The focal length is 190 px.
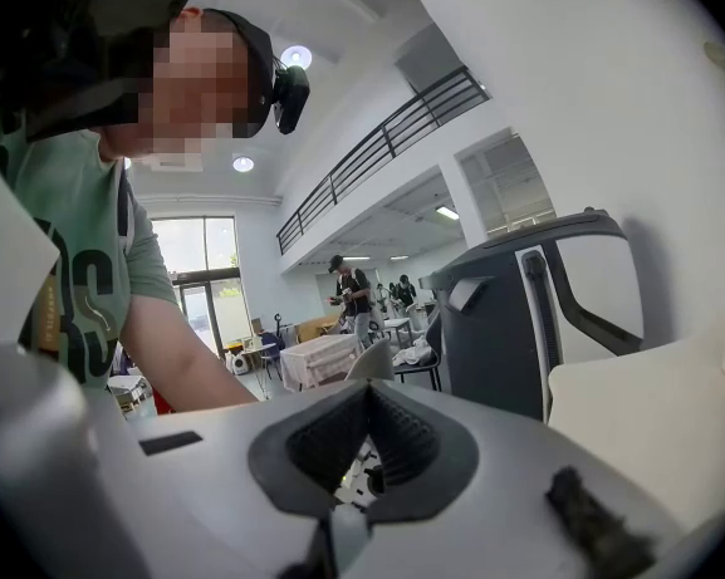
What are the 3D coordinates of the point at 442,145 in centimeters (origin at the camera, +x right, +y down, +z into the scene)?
(100.3, -184.4, 195.0)

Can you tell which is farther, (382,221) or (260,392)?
(382,221)

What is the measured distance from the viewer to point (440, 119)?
2.076m

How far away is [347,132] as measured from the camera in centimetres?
321.4

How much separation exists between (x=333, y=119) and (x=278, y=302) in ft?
15.549

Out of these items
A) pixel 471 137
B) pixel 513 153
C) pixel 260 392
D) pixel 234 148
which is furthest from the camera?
pixel 234 148

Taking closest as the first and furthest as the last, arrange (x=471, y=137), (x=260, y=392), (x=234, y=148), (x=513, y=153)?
(x=471, y=137) → (x=513, y=153) → (x=260, y=392) → (x=234, y=148)

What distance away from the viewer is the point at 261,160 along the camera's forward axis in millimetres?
4307

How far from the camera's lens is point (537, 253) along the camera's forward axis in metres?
0.375

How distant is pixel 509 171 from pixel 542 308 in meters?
3.552

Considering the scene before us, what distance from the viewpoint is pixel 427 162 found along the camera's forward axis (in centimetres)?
215.4

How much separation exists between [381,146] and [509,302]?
133.65 inches

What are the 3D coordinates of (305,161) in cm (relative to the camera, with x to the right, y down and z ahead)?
(-143.9, -321.1, 415.2)

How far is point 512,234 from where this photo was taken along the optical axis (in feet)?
1.482

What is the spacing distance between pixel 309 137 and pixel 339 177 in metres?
1.715

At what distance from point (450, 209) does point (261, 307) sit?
5145 mm

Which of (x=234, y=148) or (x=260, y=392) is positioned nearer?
(x=260, y=392)

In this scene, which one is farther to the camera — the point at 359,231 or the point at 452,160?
the point at 359,231

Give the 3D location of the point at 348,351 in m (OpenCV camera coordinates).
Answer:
(-0.119, 0.520, 1.554)

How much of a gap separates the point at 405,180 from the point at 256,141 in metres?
4.046

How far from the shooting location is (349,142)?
3.223m

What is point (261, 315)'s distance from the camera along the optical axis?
471.1 cm

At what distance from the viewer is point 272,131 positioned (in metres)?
3.528
